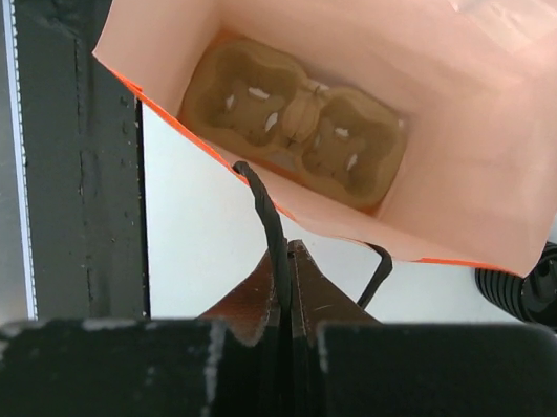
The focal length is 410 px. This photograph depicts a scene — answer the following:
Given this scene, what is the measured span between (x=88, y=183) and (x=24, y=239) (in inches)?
3.69

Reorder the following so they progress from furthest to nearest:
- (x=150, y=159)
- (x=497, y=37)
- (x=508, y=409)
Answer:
(x=150, y=159) > (x=497, y=37) > (x=508, y=409)

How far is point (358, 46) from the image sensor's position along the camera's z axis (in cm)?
31.1

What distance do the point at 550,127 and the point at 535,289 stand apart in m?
0.290

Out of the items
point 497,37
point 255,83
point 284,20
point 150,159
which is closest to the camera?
point 497,37

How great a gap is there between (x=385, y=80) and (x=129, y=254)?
1.060 ft

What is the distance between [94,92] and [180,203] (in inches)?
5.75

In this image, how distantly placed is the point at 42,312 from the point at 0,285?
54 mm

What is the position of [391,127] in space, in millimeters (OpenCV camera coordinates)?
(108, -78, 388)

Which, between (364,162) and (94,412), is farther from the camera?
(364,162)

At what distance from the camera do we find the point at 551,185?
0.182 meters

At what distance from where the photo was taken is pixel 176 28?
27.2 centimetres

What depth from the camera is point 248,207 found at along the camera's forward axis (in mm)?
459

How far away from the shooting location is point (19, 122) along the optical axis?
1.414ft

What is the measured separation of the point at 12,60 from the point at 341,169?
35.6cm

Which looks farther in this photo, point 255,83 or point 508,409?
point 255,83

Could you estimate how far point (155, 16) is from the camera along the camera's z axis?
0.743 ft

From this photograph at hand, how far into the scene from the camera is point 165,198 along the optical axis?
0.453 m

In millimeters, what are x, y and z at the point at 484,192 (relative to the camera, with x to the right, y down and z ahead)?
(121, -10, 236)

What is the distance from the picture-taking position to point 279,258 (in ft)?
0.381

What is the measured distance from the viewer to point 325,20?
294mm

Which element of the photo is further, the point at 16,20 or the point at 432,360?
the point at 16,20

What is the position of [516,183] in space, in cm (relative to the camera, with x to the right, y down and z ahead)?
(12.4, -1.3, 20.9)
